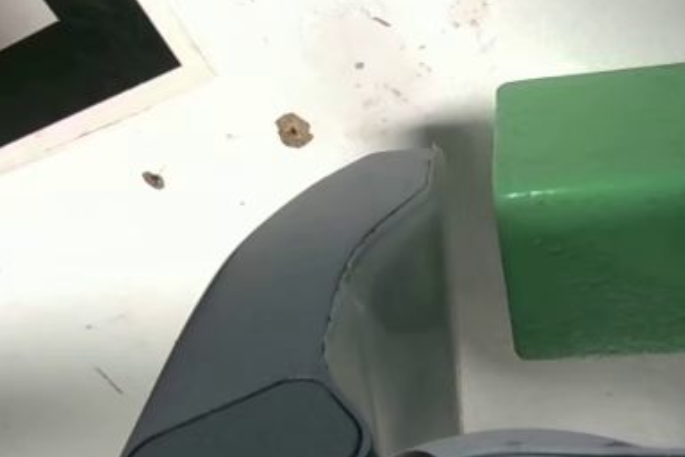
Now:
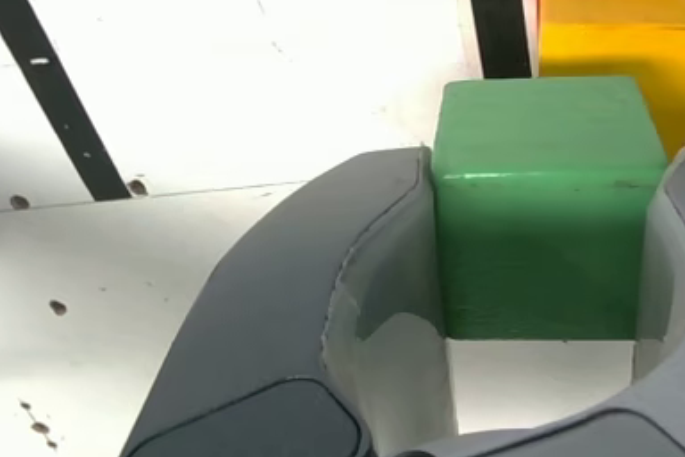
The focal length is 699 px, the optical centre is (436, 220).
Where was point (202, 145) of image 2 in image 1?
out of view
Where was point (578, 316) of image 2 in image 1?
moved
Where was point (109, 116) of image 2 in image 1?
out of view
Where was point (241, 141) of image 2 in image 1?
out of view
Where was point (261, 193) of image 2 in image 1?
out of view
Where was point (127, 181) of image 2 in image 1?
out of view
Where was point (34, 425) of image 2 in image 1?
out of view
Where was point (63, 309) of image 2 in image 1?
out of view
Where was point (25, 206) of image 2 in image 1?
out of view
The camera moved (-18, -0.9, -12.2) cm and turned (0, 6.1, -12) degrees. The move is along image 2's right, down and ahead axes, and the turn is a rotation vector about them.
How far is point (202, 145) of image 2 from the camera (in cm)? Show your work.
In image 1: out of view, so can't triangulate
Depth by eye ≈ 29.7 cm
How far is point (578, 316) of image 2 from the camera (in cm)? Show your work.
In image 1: it moved, so can't triangulate
Depth by eye ≈ 12.1 cm
